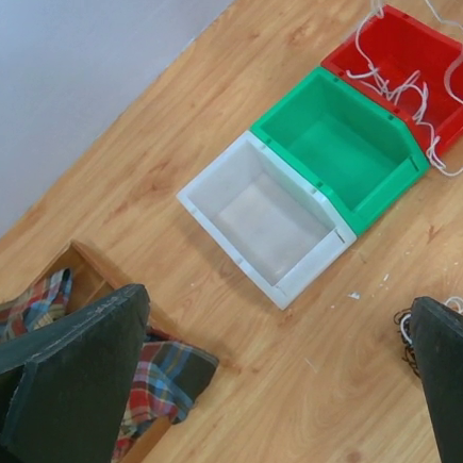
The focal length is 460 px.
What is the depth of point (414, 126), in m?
0.518
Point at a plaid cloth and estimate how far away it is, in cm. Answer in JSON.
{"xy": [176, 367], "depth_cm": 45.4}
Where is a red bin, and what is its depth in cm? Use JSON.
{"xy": [404, 46], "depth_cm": 59.2}
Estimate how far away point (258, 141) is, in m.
0.550
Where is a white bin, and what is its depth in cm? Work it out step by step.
Position in the image: (257, 205)
Opposite edges: (214, 161), (321, 272)
Span in the image = √((321 - 214)² + (272 - 161)²) = 154 px
Actual span ≈ 18.5 cm
Distance = focal length × actual span / span in the image = 460 × 18.5 / 154 = 55.3 cm
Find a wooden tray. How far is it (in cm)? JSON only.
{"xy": [97, 277], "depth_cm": 57.9}
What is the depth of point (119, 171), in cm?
69.2
